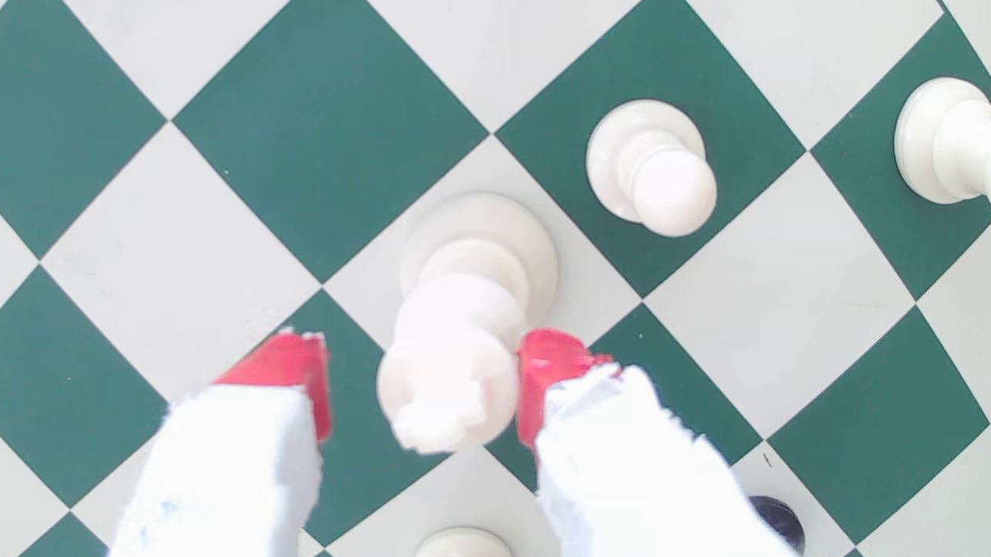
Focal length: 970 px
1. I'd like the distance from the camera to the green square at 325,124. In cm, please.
About 15 centimetres
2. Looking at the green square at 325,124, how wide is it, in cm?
About 4 centimetres
